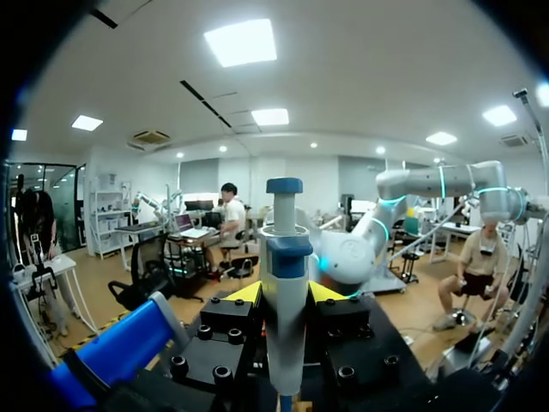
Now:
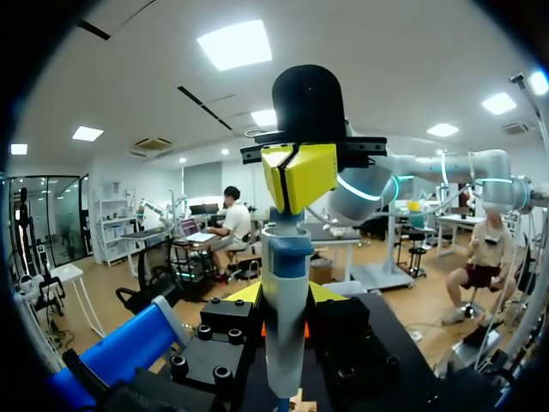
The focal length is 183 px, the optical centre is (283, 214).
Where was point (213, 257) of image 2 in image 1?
[206, 253]
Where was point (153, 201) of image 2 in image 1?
[148, 194]
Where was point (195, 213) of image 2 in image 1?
[189, 209]
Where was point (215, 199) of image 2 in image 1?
[210, 196]
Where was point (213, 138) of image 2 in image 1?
[211, 135]
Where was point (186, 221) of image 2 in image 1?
[181, 216]
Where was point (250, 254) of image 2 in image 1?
[243, 252]
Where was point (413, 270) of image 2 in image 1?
[405, 276]
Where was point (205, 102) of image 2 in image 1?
[206, 98]
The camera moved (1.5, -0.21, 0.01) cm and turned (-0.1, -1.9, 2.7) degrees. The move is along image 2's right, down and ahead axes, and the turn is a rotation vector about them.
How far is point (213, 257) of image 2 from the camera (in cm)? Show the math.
Same point in image 1: (206, 253)
Lens distortion: too large to triangulate
Depth ≈ 251.8 cm
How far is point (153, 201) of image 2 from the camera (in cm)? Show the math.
Same point in image 1: (148, 194)
Lens distortion: too large to triangulate
Depth ≈ 440.1 cm
